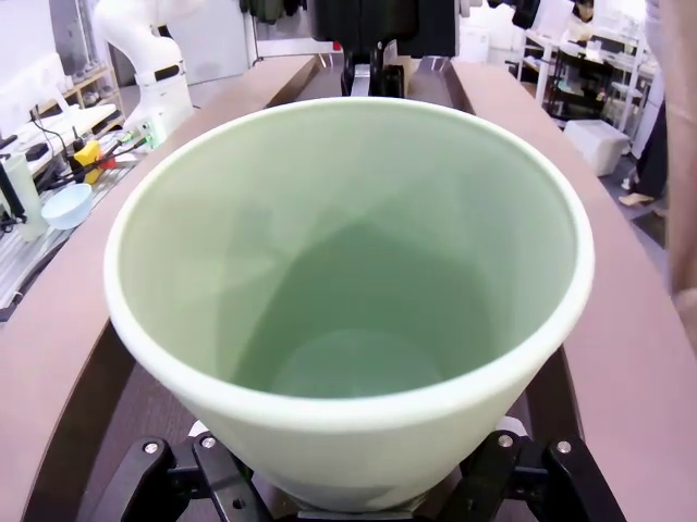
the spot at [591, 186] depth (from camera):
16 inches
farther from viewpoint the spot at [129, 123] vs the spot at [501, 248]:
the spot at [129, 123]
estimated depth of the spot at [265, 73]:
30 inches
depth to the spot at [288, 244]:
5 inches
